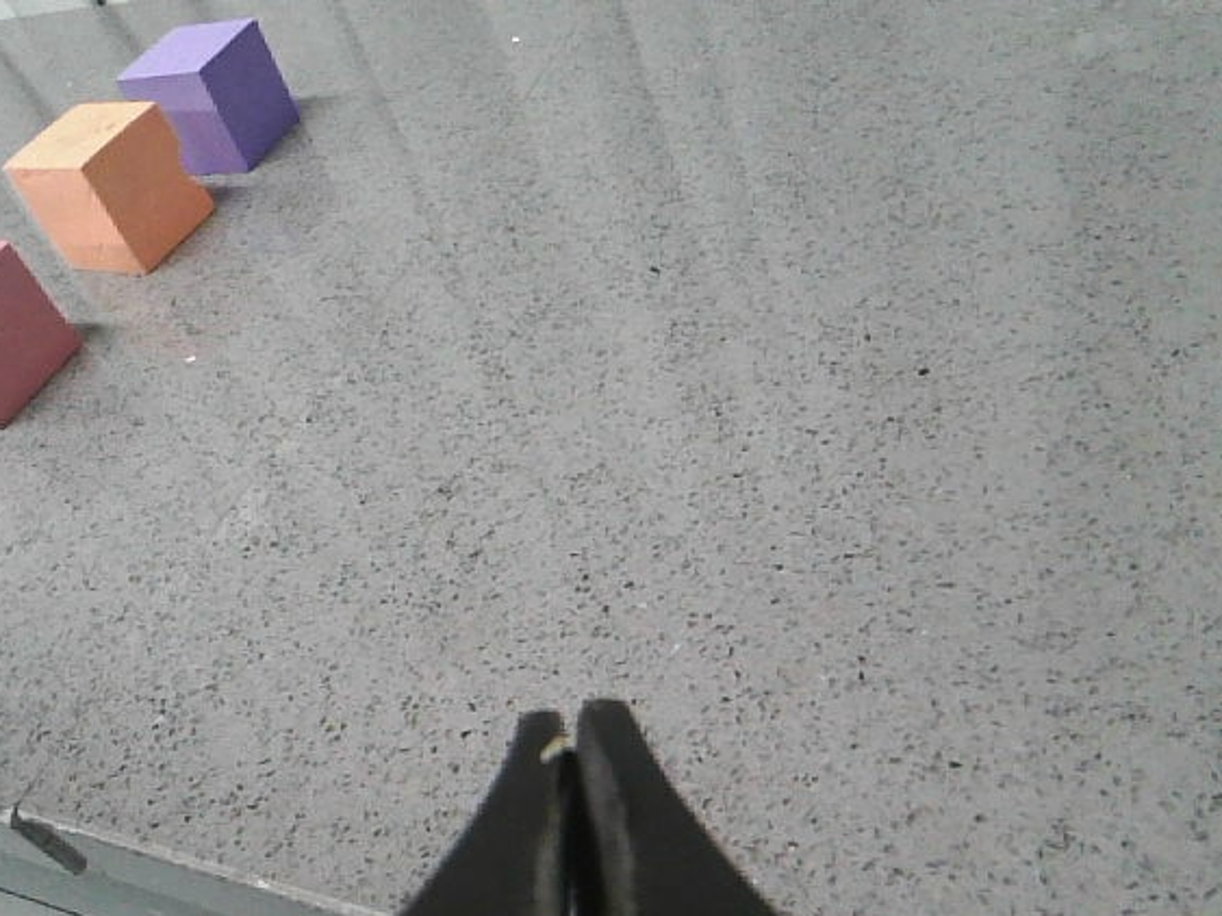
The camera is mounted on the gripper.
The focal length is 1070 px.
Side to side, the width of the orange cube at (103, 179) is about 8.3 cm.
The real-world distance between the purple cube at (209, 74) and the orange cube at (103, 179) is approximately 9.2 cm.
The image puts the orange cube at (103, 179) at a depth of 52.0 cm.
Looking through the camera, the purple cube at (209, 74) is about 56.9 cm away.
